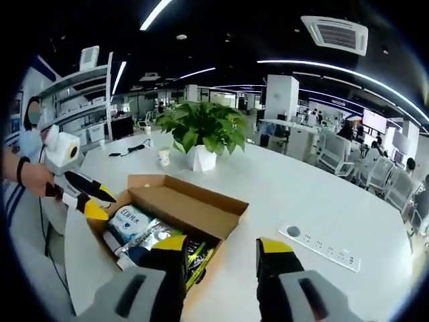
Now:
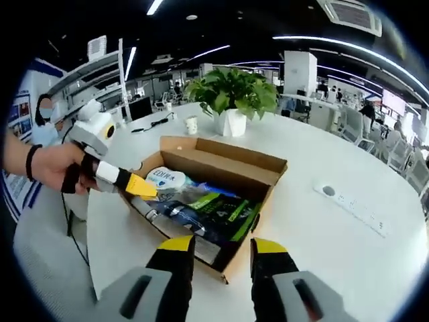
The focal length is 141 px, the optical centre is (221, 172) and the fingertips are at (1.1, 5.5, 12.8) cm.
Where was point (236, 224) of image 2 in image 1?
[190, 271]
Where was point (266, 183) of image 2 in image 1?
[218, 237]
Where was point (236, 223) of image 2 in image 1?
[190, 271]
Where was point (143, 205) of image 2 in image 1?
[113, 241]
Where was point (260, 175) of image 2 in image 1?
[217, 221]
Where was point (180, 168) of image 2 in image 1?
[146, 208]
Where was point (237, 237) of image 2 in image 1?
[188, 285]
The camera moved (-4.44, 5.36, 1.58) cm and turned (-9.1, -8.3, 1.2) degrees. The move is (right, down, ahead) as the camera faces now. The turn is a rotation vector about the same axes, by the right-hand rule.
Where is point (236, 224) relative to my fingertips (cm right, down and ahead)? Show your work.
Match in image 1: (190, 271)
Lens distortion: too large to triangulate
Estimated depth: about 16.7 cm
Right of the camera: about 1.9 cm
Down from the camera: about 6.5 cm
From the fingertips = (right, down, depth) - fingertips = (1.9, 6.5, 16.7) - (1.1, 5.5, 12.8) = (0.8, 1.0, 3.9) cm
Would closing now pinch that exact spot? no
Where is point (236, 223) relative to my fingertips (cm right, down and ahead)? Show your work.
Match in image 1: (190, 271)
Lens distortion: too large to triangulate
Estimated depth: about 16.8 cm
Right of the camera: about 1.9 cm
Down from the camera: about 6.4 cm
From the fingertips = (right, down, depth) - fingertips = (1.9, 6.4, 16.8) - (1.1, 5.5, 12.8) = (0.8, 0.9, 4.0) cm
Would closing now pinch that exact spot? no
